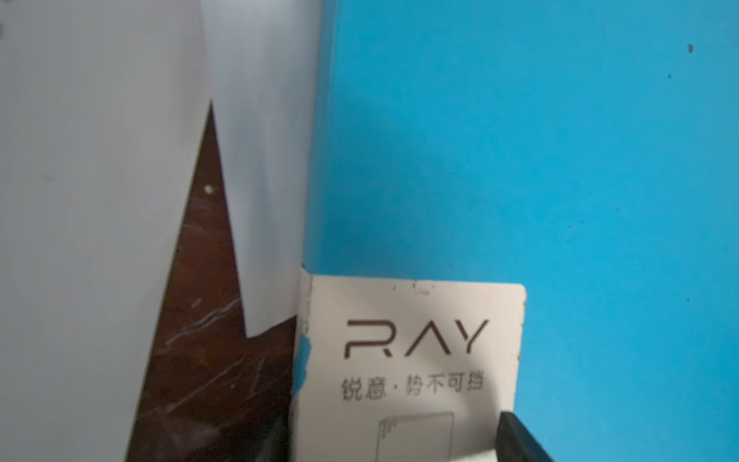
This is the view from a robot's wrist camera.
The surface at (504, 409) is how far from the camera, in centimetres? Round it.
I'd say 9cm.
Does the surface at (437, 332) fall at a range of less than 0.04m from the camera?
no
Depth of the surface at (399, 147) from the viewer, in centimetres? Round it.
The surface at (399, 147) sits about 8cm away.
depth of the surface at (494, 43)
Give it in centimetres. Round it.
That's 8cm.
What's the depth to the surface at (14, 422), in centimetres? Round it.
Approximately 7cm.
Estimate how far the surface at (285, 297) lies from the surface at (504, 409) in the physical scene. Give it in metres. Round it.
roughly 0.06m
